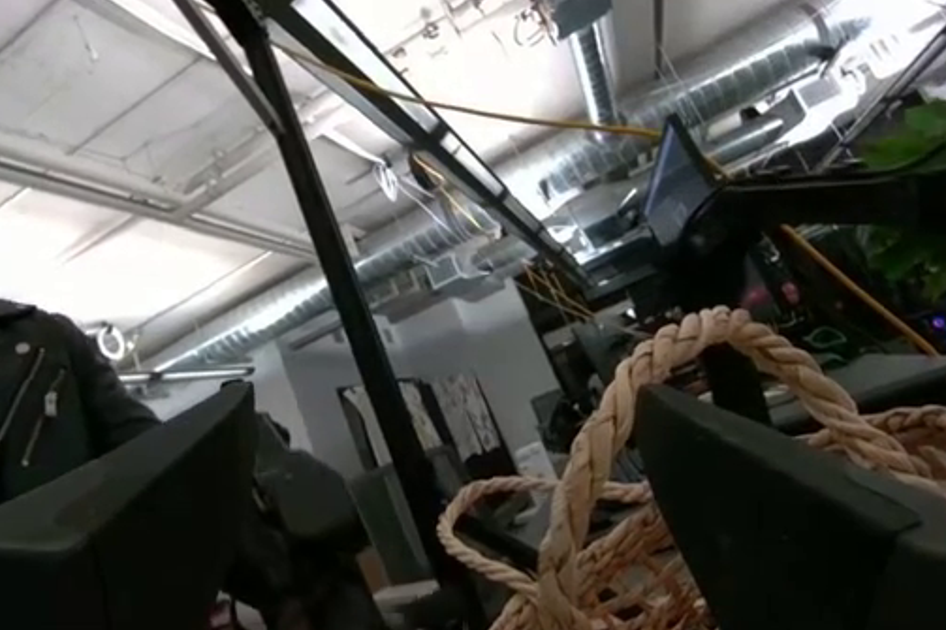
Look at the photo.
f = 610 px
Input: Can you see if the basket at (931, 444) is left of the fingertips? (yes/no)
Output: no
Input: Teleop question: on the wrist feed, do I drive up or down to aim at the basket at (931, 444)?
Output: down
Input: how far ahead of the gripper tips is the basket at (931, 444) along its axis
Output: 140 mm
